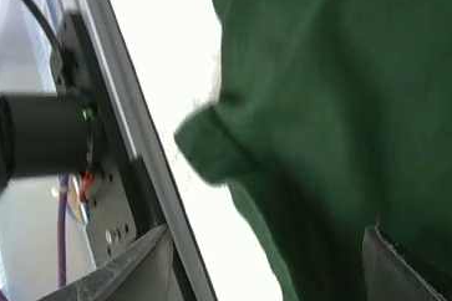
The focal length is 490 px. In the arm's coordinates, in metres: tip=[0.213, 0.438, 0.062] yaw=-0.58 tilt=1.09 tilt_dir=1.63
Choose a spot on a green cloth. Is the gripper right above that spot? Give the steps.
Green cloth: pixel (447, 44)
Spot straight below the gripper: (345, 225)
Gap right in the picture ≈ 0.037 m
Gap up in the picture ≈ 0.059 m
Picture right, in the arm's axes = (cos(yaw), sin(yaw)) = (cos(-0.58), sin(-0.58)) = (0.836, -0.548)
Picture up, in the arm's axes = (-sin(yaw), cos(yaw)) = (0.548, 0.836)
Move = gap right × picture right + gap up × picture up = 0.037 × (0.836, -0.548) + 0.059 × (0.548, 0.836) = (0.063, 0.029) m
Goal = tip + move = (0.213, 0.438) + (0.063, 0.029) = (0.276, 0.467) m
Length of the move = √(0.063² + 0.029²) = 0.069 m
Lined up (within 0.02 m)? 0.069 ≥ 0.02, so no
